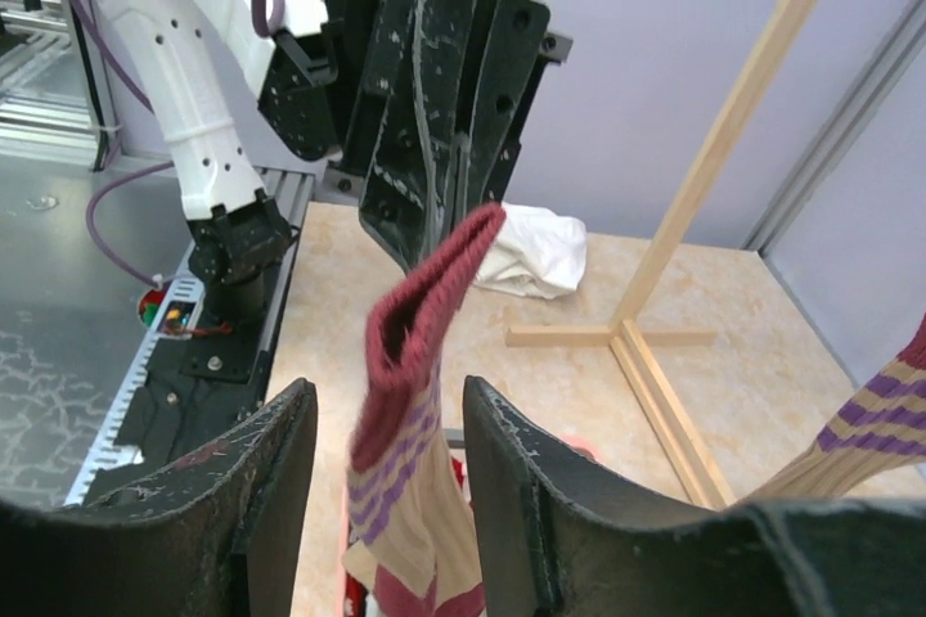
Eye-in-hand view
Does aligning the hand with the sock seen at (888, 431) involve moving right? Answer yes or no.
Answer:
Yes
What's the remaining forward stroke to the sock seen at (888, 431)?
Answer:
4.6 cm in the pointing direction.
